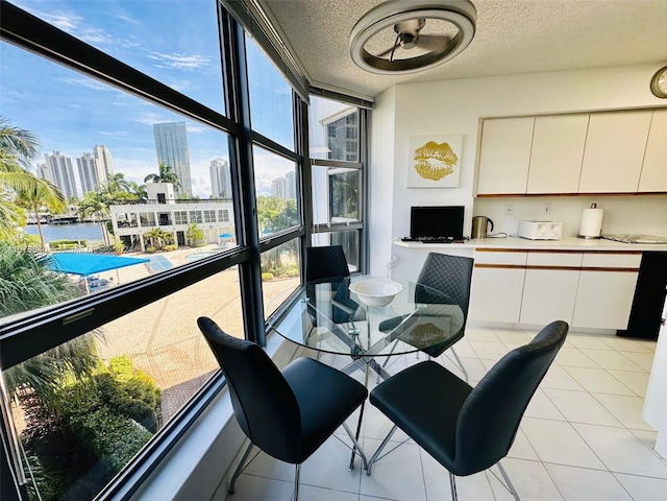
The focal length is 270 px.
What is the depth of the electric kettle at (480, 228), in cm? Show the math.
Opposite edges: (471, 227), (494, 227)
Physical size: about 25.5 cm
Size in the image = 494 - 471 = 23 px
Distance = focal length * physical size / size in the image = 270 * 25.5 / 23 = 299.3 cm
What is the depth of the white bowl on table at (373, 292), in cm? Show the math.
Opposite edges: (349, 288), (403, 288)
Physical size: about 35.9 cm
Size in the image = 403 - 349 = 54 px
Distance = focal length * physical size / size in the image = 270 * 35.9 / 54 = 179.5 cm
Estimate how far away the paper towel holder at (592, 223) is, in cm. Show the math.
Opposite edges: (590, 207), (590, 238)
Physical size: about 31.7 cm
Size in the image = 238 - 207 = 31 px
Distance = focal length * physical size / size in the image = 270 * 31.7 / 31 = 276.1 cm
